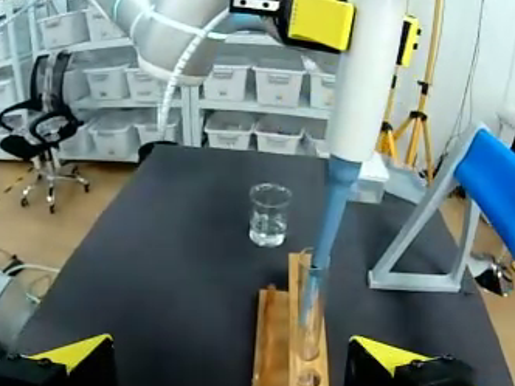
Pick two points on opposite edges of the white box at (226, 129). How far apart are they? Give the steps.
Real size ≈ 30.3 cm
Edges: (205, 127), (251, 132)
Size in pixels = √((251 - 205)² + (132 - 127)²) = 46 px
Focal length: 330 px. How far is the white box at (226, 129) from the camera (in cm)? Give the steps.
Distance = focal length × real size / size in pixels = 330 × 30.3 / 46 = 217.4 cm
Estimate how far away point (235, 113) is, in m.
2.202
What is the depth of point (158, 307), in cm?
42.5
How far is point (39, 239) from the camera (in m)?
1.670
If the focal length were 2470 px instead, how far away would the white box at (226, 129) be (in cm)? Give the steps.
Distance = focal length × real size / size in pixels = 2470 × 30.3 / 46 = 1627.0 cm
